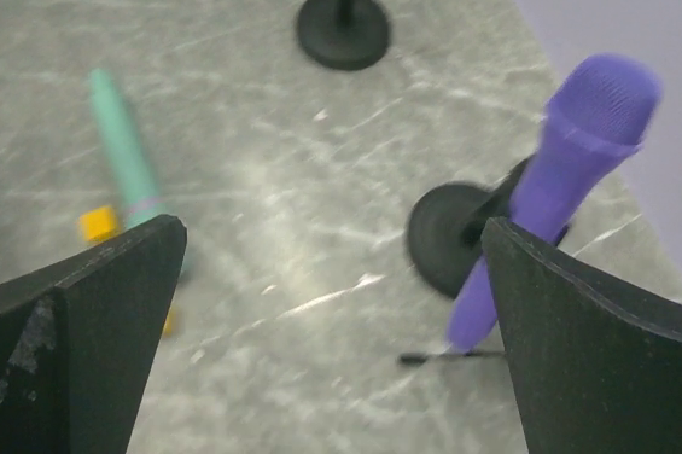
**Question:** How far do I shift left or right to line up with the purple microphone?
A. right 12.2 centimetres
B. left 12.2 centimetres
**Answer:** A

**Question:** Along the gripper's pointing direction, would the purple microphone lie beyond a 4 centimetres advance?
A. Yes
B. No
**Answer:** A

